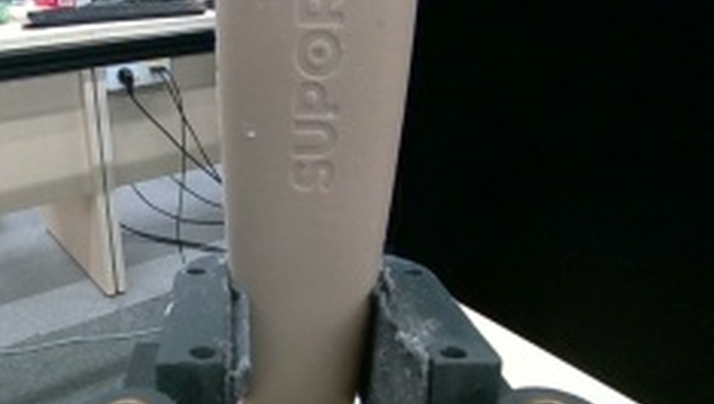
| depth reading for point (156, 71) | 67.7 inches |
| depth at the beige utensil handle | 3.4 inches |
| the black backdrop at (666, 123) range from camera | 40.0 inches |
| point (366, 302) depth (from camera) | 3.8 inches |
